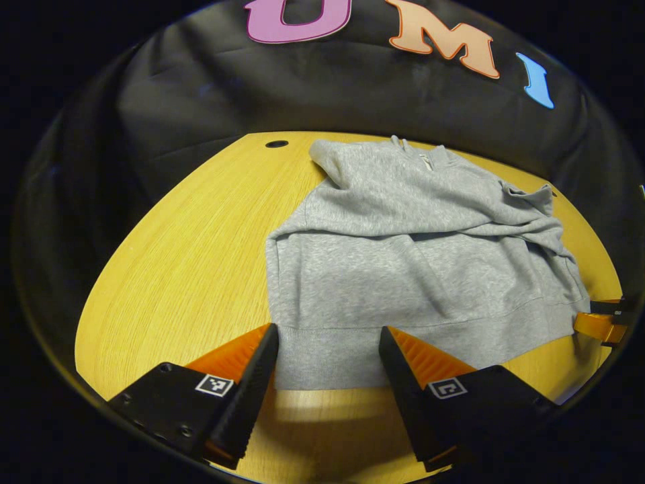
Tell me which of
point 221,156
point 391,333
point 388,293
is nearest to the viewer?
point 391,333

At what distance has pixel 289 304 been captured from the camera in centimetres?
14.9

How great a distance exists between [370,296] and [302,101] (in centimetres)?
53.9

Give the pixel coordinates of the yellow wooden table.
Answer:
(184, 269)

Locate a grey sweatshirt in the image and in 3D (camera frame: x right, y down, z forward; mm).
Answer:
[412, 262], at (77, 20, 171)

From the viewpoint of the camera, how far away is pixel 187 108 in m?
0.396

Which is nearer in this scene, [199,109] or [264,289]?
[264,289]

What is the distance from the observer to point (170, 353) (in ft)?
0.393

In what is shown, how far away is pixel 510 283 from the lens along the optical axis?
147 millimetres

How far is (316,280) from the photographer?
16.6cm

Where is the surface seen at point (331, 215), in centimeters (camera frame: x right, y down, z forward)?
(0.9, -3.0, 21.3)

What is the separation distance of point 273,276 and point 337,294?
5.4 centimetres

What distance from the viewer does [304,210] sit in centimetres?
22.4

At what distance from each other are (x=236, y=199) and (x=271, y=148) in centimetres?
22.0

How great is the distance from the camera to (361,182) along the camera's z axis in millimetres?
204

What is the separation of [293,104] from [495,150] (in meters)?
0.592

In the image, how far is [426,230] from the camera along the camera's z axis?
189mm

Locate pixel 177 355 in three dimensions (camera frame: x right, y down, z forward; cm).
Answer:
(-11.8, 10.2, 11.9)

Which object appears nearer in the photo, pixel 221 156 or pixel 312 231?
pixel 312 231
